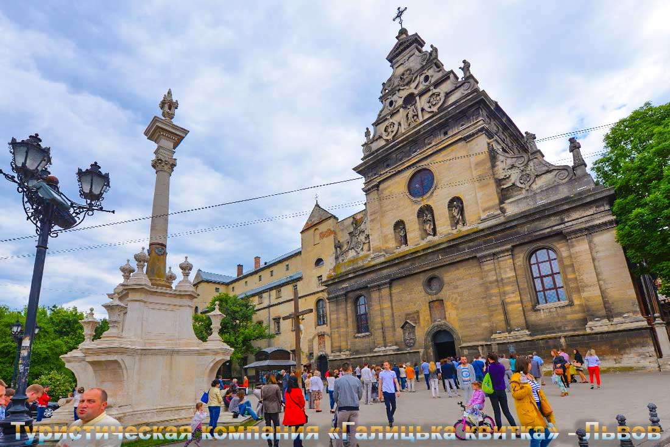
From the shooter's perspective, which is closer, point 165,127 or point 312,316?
point 165,127

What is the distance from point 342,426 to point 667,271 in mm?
15785

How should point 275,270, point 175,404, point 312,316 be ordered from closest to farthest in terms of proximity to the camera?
1. point 175,404
2. point 312,316
3. point 275,270

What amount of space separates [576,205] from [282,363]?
2116 cm

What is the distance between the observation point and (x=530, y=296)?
19.7 m

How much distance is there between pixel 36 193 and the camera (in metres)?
6.53

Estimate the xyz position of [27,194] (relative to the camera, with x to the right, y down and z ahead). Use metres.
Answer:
(-5.29, -0.50, 6.58)

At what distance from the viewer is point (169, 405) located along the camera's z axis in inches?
419

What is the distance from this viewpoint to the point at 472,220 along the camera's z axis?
23.0 metres

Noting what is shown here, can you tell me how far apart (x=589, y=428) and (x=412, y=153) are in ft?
73.8

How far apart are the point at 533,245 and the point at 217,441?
17.8m

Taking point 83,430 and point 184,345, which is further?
point 184,345

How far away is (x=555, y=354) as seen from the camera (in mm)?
14828

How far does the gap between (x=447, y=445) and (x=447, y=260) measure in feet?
55.7

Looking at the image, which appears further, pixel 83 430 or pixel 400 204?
pixel 400 204

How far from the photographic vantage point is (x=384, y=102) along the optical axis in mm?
31703

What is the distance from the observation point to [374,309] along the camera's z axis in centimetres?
2656

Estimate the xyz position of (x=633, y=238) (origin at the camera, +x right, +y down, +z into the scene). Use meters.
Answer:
(12.54, 0.63, 16.08)

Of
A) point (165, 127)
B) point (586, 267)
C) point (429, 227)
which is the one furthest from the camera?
point (429, 227)

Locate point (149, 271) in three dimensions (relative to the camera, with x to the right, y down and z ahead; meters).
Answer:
(-5.80, 1.51, 11.95)

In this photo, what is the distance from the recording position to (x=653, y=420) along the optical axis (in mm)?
6148

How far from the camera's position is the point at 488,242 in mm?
21688

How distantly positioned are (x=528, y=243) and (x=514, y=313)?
3.77m
